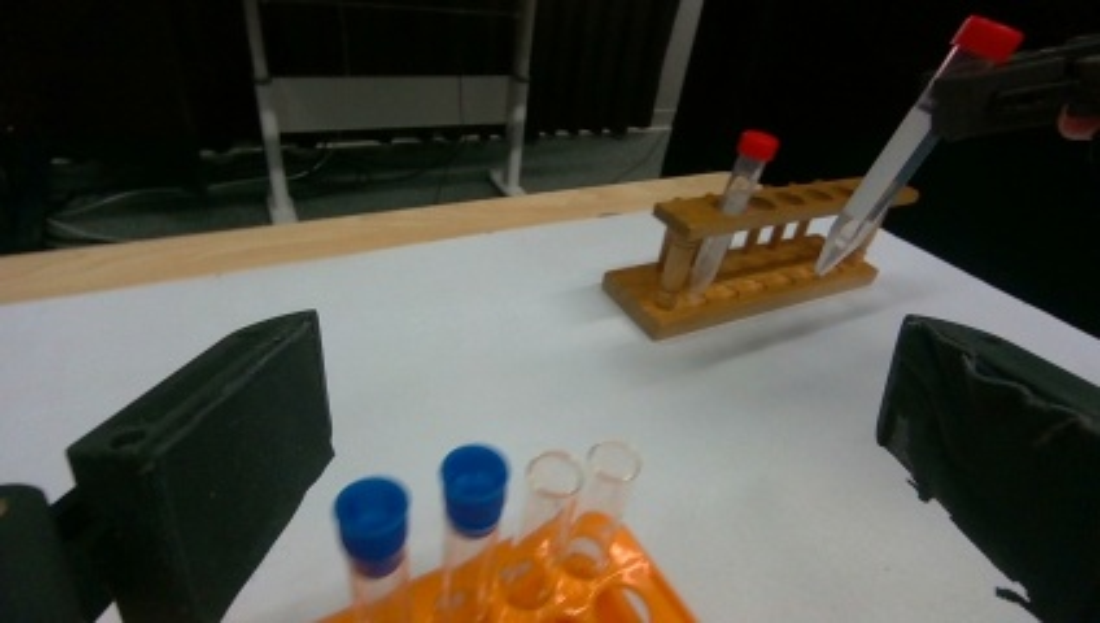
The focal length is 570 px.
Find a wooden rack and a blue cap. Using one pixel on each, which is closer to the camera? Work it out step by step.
Wooden rack: at (766, 279), depth ≈ 44.0 cm
Blue cap: at (476, 468), depth ≈ 13.6 cm
Comparison: 13.6 < 44.0
Answer: blue cap
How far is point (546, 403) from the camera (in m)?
0.319
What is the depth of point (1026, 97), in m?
0.213
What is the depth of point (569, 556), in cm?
18.5
